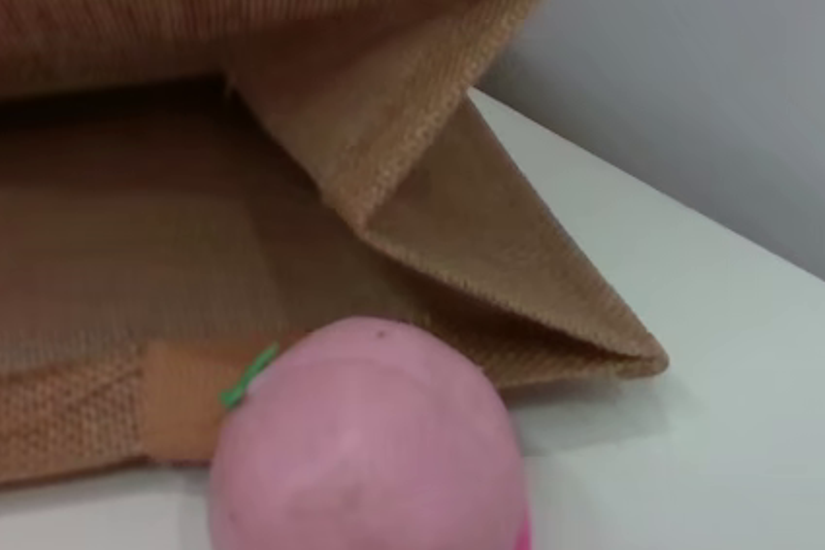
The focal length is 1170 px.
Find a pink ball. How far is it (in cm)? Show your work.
Location: (371, 488)
Endpoints: (210, 482), (527, 482)
Apparent size = 527 − 210 = 317 px
Real size ≈ 6.1 cm
Depth = focal length × real size / apparent size = 1170 × 6.1 / 317 = 22.5 cm
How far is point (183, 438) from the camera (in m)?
0.262
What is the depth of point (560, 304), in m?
0.283
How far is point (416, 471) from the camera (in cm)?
21.1
